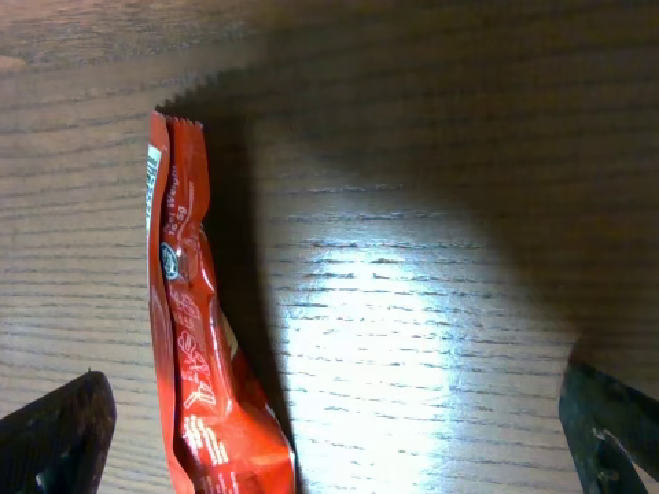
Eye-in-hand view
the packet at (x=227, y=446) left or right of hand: left
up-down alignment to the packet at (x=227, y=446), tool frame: down by 2 centimetres
